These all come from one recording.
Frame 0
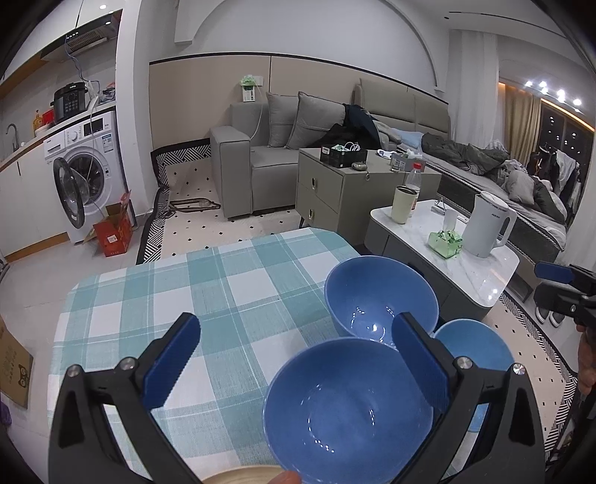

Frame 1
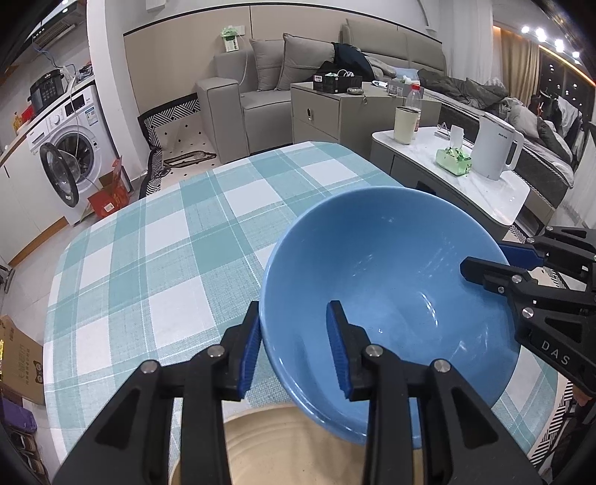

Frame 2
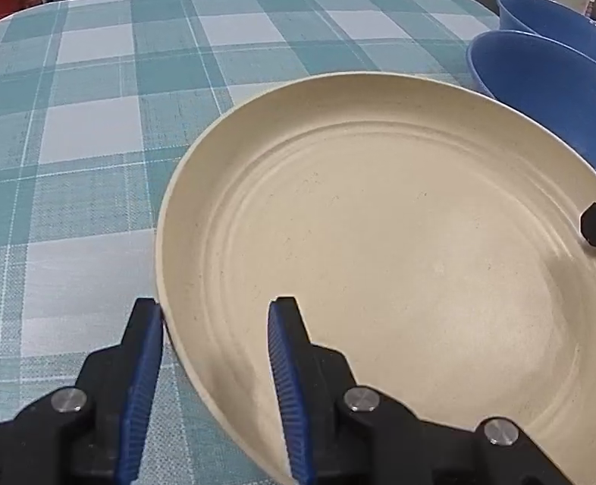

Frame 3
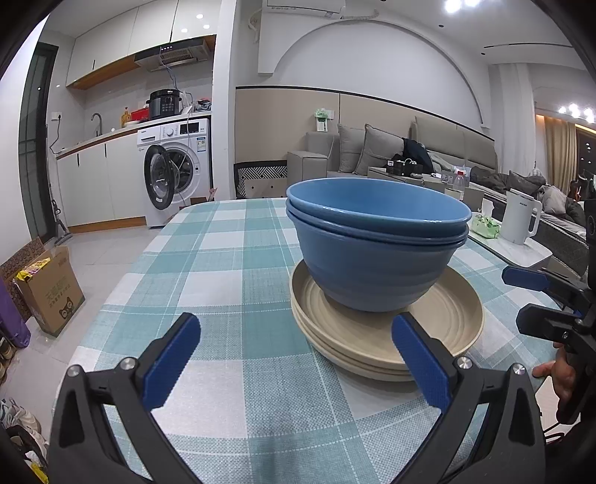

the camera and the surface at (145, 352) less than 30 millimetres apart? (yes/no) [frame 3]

no

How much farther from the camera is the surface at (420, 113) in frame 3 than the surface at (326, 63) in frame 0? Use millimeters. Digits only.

430

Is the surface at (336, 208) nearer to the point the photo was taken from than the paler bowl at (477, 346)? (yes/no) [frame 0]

no

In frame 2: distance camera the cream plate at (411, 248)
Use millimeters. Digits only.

186

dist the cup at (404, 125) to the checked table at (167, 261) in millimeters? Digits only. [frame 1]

801

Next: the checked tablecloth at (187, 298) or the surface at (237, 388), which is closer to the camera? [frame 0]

surface at (237, 388)

